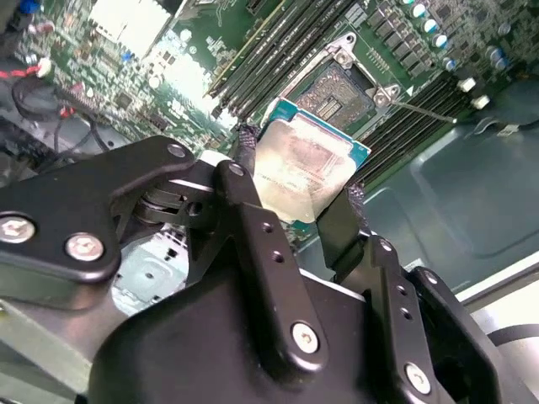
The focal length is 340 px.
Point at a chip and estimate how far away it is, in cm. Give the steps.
Location: (299, 168)
Opposite edges: (257, 142), (338, 191)
Apparent size = sqrt((338 - 257)^2 + (191 - 142)^2) = 95 px
Physical size: about 4.2 cm
Depth = focal length * physical size / apparent size = 340 * 4.2 / 95 = 15.0 cm
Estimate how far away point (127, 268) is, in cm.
27.8
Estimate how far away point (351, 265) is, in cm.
12.2
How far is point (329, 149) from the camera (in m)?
0.138
